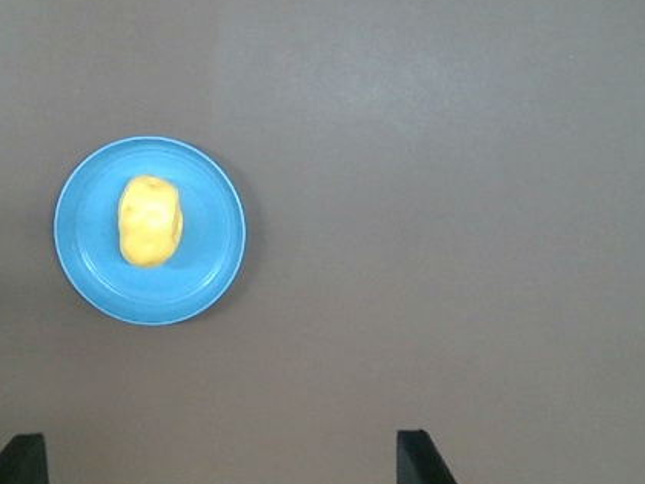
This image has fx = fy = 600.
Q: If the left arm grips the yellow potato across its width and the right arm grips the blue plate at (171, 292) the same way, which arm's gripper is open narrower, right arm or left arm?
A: Left arm
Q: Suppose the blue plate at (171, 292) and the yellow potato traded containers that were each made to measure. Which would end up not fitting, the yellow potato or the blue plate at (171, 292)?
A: The blue plate
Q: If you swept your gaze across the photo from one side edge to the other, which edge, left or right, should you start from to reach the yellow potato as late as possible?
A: Right
